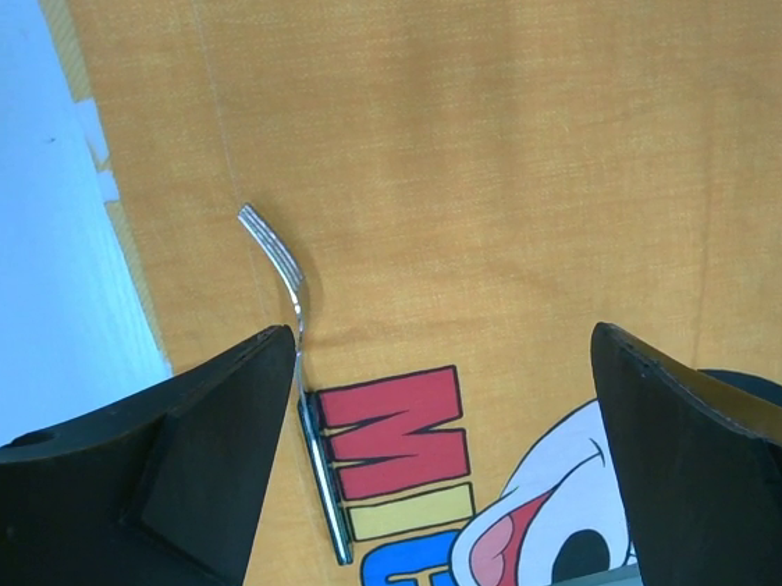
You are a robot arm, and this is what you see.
Operator: Quick one: is the fork located at column 284, row 260 leftward of the tool tip? (Y/N)
Robot: Y
Operator: Would a 20 cm advance of the TCP along its approach vector fall short of the fork located at column 284, row 260? (Y/N)
Robot: N
